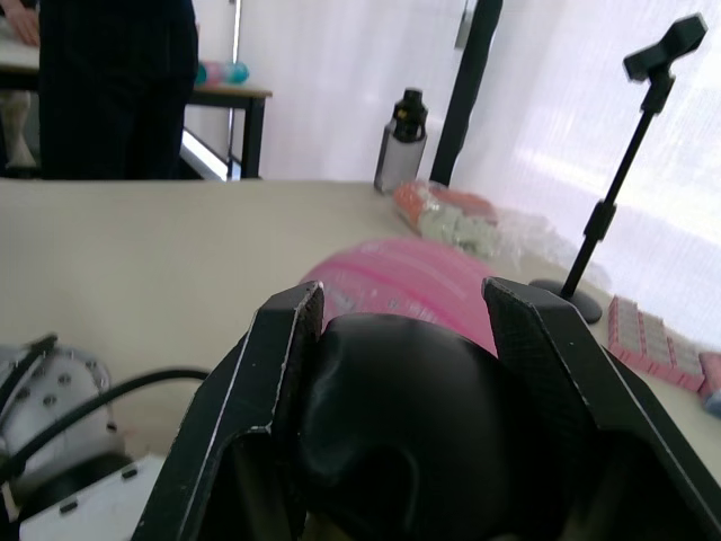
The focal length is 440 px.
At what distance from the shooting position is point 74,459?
7.74 inches

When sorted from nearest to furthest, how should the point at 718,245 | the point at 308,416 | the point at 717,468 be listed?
the point at 308,416 → the point at 717,468 → the point at 718,245

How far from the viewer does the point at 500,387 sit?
0.230ft

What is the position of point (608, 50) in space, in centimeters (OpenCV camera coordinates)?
(43.7, -37.9, 76.1)

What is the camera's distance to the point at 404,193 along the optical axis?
741 millimetres

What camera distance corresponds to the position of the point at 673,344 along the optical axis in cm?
54.4

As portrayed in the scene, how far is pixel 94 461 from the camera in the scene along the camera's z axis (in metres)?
0.200

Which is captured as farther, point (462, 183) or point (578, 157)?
point (462, 183)

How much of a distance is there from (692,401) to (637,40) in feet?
1.945

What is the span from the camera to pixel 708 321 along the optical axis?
68.2cm

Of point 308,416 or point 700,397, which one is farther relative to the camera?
point 700,397

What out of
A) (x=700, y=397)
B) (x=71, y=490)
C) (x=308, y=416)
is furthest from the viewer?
(x=700, y=397)

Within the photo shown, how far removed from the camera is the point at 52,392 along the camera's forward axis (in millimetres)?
212

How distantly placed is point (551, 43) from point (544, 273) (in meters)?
0.477

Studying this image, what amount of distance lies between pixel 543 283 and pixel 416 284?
452mm

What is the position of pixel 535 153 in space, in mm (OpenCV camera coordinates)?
(358, -229, 890)

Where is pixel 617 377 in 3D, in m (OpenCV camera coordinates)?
(0.036, 0.016, 0.061)

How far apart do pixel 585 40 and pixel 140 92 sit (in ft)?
3.205

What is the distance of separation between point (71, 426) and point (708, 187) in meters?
0.839

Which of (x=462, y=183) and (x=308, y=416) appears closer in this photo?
(x=308, y=416)

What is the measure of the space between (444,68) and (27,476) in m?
1.096

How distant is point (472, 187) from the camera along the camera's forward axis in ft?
3.362

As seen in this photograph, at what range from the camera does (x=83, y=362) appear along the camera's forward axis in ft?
0.758
